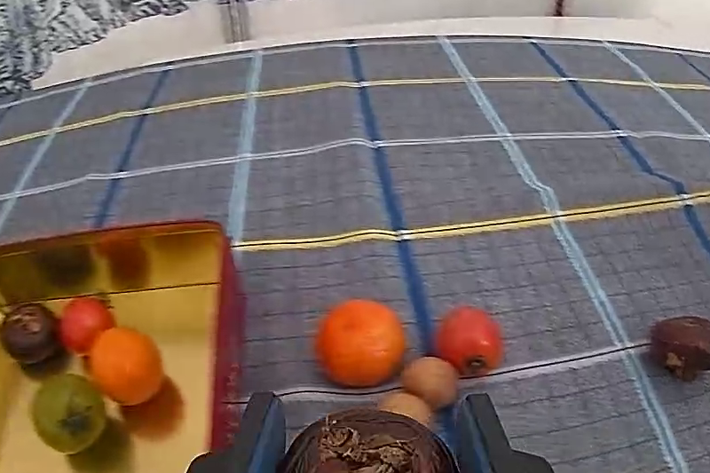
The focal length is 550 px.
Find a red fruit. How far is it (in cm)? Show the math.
Location: (466, 341)
Edges: (443, 318), (498, 364)
Size in pixels = √((498 - 443)² + (364 - 318)²) = 72 px
Actual size ≈ 3.4 cm
Depth = focal length · actual size / size in pixels = 550 · 3.4 / 72 = 26.0 cm
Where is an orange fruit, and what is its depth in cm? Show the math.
Location: (358, 337)
Edges: (314, 342), (405, 342)
Size in pixels = 405 - 314 = 91 px
Actual size ≈ 4.1 cm
Depth = focal length · actual size / size in pixels = 550 · 4.1 / 91 = 24.8 cm
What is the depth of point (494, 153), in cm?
40.2
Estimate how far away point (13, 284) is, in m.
0.28
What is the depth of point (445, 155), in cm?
39.9
